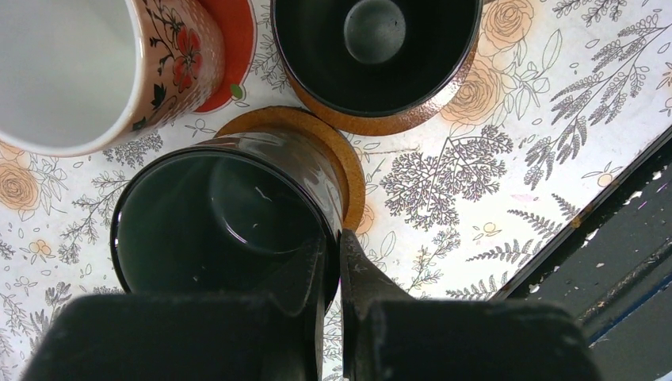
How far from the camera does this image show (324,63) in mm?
136

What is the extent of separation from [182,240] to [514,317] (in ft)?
0.522

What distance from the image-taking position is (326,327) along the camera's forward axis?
265 mm

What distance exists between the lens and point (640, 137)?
0.652 feet

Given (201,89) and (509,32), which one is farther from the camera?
(509,32)

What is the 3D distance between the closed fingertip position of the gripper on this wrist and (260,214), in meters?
0.056

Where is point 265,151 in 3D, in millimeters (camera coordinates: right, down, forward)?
(-27, -16, 130)

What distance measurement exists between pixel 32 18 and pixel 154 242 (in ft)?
0.329

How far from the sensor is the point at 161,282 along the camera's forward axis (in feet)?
0.492

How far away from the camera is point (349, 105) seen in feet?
0.399

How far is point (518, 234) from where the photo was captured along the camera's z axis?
22.5 cm

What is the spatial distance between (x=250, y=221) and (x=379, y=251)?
3.79 inches

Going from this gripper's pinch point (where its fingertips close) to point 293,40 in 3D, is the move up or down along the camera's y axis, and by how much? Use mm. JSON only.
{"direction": "up", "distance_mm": 73}

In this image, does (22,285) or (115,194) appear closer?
(115,194)

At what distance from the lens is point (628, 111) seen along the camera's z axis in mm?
195

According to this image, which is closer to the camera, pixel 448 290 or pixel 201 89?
pixel 201 89

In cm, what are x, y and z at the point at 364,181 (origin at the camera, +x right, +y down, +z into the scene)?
(1.8, -0.8, 22.3)

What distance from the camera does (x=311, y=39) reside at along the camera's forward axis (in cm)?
13.1

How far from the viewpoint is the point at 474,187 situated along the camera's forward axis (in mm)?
218

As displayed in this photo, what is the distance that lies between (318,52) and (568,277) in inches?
8.76

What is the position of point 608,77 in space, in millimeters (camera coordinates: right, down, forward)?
(153, -66, 190)

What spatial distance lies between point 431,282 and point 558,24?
0.574 feet

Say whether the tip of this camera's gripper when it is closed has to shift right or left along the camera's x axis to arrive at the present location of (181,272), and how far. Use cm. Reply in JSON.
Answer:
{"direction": "left", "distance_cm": 7.1}

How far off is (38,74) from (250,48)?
10.3 centimetres

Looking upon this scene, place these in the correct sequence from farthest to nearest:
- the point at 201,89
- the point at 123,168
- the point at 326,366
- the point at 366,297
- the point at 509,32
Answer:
1. the point at 326,366
2. the point at 123,168
3. the point at 509,32
4. the point at 201,89
5. the point at 366,297

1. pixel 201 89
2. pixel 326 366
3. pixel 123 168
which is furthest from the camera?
pixel 326 366

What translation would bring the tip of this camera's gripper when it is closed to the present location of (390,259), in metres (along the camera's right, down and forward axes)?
(0.039, 0.027, 0.091)
